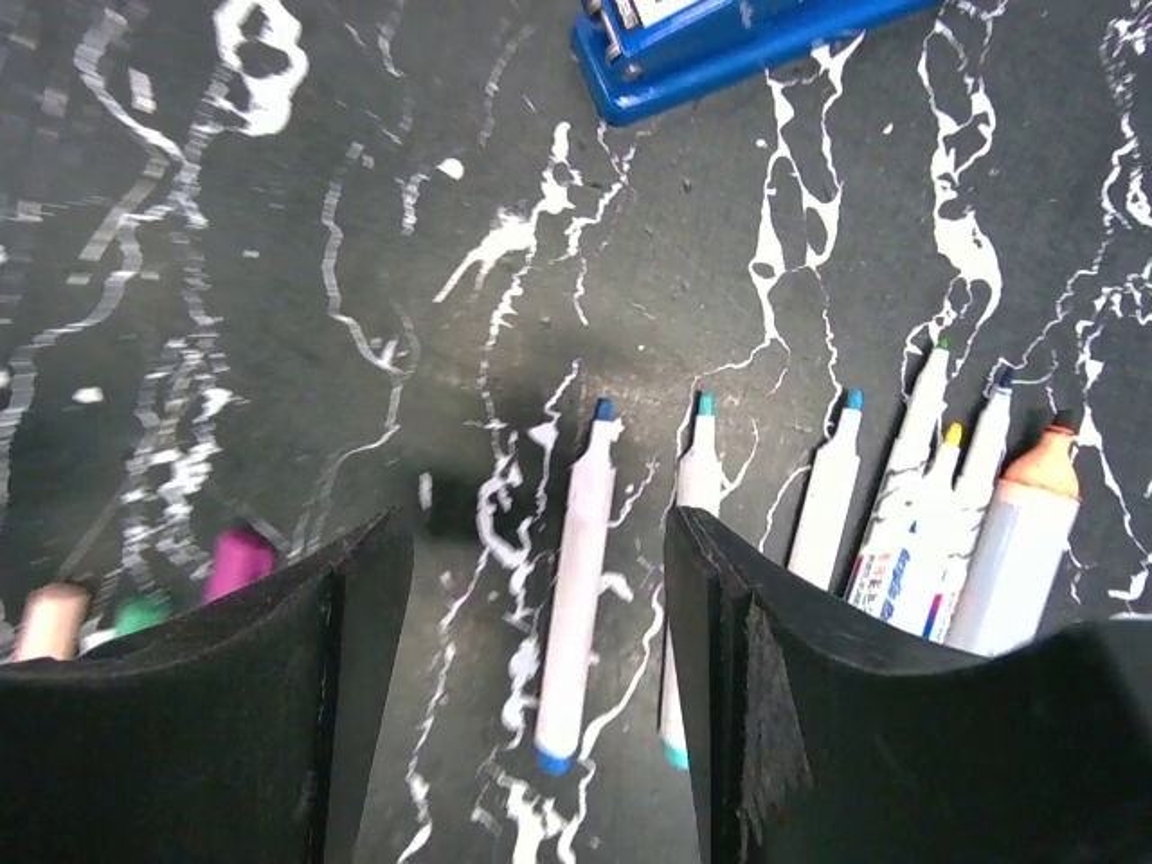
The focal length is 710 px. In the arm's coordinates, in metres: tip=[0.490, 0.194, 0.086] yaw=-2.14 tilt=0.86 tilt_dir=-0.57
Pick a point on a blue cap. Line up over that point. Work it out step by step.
Blue cap: pixel (549, 764)
Going straight down, the gripper lands at: (544, 489)
Offset right in the image: about 0.002 m
Offset up in the image: about -0.082 m
Image right, in the arm's axes = (cos(yaw), sin(yaw)) = (cos(-2.14), sin(-2.14)) = (-0.539, -0.842)
Image up, in the arm's axes = (-sin(yaw), cos(yaw)) = (0.842, -0.539)
Move = offset right * image right + offset up * image up = 0.002 * (-0.539, -0.842) + (-0.082) * (0.842, -0.539) = (-0.070, 0.043) m
Target = tip + move = (0.490, 0.194) + (-0.070, 0.043) = (0.420, 0.237) m
Distance to move = sqrt((-0.070)^2 + 0.043^2) = 0.082 m
Lined up already (within 0.02 m)? 0.082 >= 0.02, so no
